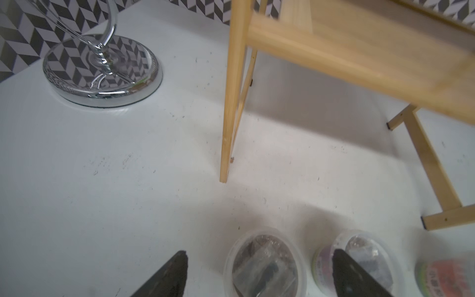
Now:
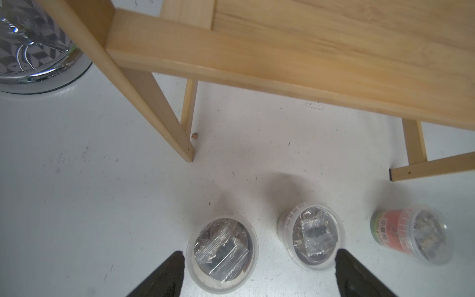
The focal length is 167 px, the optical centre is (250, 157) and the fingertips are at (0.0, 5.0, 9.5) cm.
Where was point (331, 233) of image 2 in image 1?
[383, 271]
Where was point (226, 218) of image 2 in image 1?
[269, 234]
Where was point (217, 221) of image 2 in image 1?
[258, 237]
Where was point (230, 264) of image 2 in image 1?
[274, 292]
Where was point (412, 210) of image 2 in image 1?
[465, 257]
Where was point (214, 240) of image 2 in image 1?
[256, 259]
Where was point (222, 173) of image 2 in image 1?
[254, 197]
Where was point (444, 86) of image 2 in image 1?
out of view
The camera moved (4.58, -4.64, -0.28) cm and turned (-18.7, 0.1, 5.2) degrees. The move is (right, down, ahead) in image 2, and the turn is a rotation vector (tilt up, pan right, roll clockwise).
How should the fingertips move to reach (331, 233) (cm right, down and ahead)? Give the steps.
In image 1: (383, 271)
Lens distortion: small
With the camera's turn undone = (383, 271) rotated by (18.7, -0.1, -5.2) degrees = (371, 194)
Shift in x = 371 - 331 = 40 px
Pixels from centre = 371 - 250 = 121 px
Depth = (focal length * move right - pixels from centre * move ahead) / shift = (167 * 4.58 - 121 * (-0.28)) / 40 = (764.86 - (-33.88)) / 40 = 798.74 / 40 = 20.0 cm
Right of the camera ≈ 9.6 cm
Down from the camera ≈ 8.4 cm
From the fingertips = (right, down, depth) - fingertips = (9.6, 8.4, 20.0) - (0.0, 5.0, 9.5) = (9.6, 3.4, 10.5) cm
If I closed now, would that point be between the fingertips? no
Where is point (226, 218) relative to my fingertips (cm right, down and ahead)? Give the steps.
In image 1: (269, 234)
Lens distortion: small
With the camera's turn undone = (269, 234) rotated by (18.7, -0.1, -5.2) degrees = (271, 173)
Shift in x = 271 - 226 = 45 px
Pixels from centre = 271 - 250 = 21 px
Depth = (focal length * move right - pixels from centre * move ahead) / shift = (167 * 4.58 - 21 * (-0.28)) / 45 = (764.86 - (-5.88)) / 45 = 770.74 / 45 = 17.1 cm
Right of the camera ≈ -2.4 cm
Down from the camera ≈ 5.8 cm
From the fingertips = (right, down, depth) - fingertips = (-2.4, 5.8, 17.1) - (0.0, 5.0, 9.5) = (-2.4, 0.8, 7.6) cm
If I closed now, would that point be between the fingertips? no
